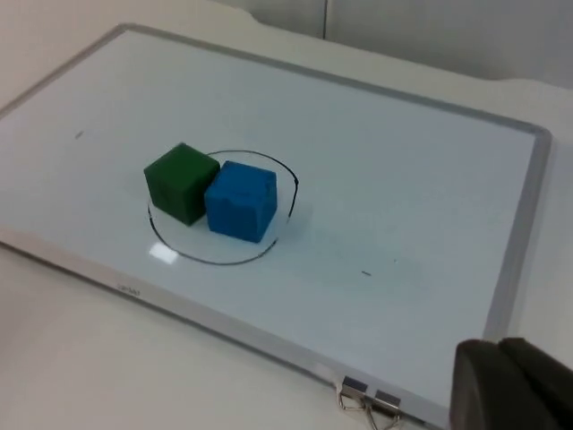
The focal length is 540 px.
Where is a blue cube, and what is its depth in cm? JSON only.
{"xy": [242, 194], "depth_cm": 46.8}
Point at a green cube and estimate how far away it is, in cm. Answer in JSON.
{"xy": [180, 178], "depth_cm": 48.5}
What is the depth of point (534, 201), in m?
0.536
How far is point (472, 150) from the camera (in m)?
0.587
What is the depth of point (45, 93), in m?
0.665
